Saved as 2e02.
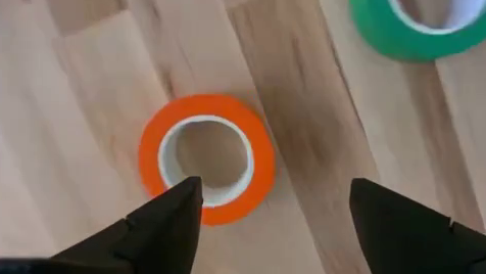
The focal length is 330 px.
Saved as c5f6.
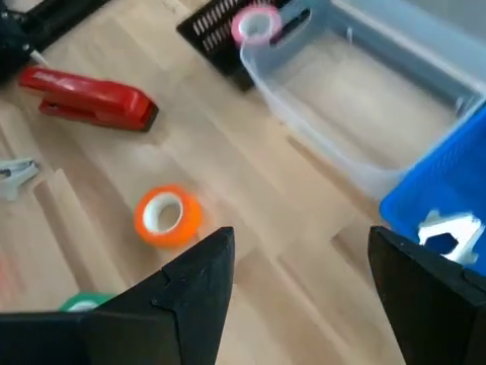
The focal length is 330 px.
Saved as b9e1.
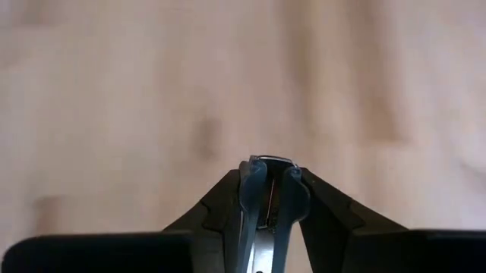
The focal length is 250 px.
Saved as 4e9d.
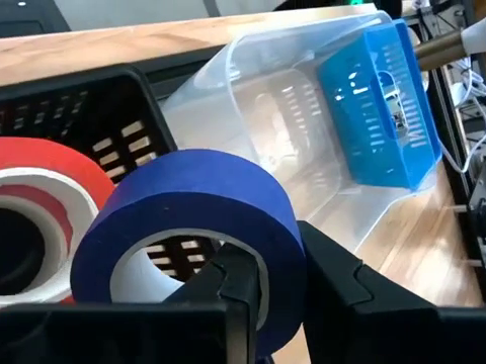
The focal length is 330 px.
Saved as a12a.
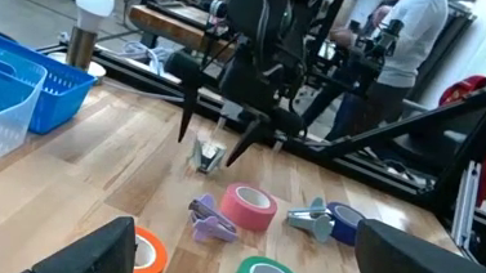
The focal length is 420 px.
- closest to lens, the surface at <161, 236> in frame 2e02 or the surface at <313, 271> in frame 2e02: The surface at <161, 236> in frame 2e02
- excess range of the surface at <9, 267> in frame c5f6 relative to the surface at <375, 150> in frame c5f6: 8 centimeters
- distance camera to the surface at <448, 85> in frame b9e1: 20 centimeters
